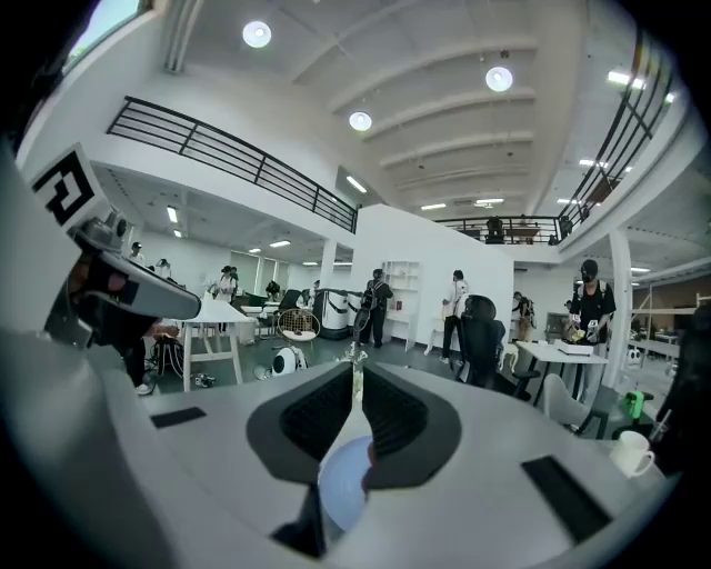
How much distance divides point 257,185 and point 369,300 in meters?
3.18

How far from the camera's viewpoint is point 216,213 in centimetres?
301.2

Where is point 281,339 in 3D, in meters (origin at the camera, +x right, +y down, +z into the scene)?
(-1.397, 1.162, 2.950)

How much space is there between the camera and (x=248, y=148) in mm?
2401

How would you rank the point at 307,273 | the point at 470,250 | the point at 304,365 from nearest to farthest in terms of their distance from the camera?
the point at 304,365, the point at 470,250, the point at 307,273

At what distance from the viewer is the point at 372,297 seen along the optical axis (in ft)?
11.21

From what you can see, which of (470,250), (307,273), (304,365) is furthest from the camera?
(307,273)

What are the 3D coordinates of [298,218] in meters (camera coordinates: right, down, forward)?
(-1.201, -1.292, 3.352)

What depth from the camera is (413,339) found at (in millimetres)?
3343

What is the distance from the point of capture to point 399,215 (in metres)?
3.99

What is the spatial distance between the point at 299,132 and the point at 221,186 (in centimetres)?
251.6

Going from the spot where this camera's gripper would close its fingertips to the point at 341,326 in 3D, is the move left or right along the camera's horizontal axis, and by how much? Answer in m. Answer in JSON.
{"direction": "left", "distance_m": 0.273}

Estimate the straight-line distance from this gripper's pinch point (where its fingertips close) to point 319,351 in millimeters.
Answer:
2859

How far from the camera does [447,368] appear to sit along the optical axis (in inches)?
90.44

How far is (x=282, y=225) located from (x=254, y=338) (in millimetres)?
2562

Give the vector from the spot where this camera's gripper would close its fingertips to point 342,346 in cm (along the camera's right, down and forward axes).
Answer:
(-22.1, 123.9, 296.4)

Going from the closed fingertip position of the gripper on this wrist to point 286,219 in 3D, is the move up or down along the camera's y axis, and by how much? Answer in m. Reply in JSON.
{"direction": "up", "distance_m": 1.256}

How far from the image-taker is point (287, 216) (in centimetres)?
314.5

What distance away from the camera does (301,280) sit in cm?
784.9

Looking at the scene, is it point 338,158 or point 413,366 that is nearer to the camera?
point 413,366

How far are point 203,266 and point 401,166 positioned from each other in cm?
841.3

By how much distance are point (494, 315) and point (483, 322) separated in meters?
0.09

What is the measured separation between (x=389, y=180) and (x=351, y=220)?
2.95 meters

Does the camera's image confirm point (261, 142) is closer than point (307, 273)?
Yes

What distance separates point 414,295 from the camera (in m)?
3.56

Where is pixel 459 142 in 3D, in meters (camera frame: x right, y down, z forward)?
(3.227, -4.197, 3.786)

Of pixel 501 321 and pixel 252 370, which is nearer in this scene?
pixel 252 370
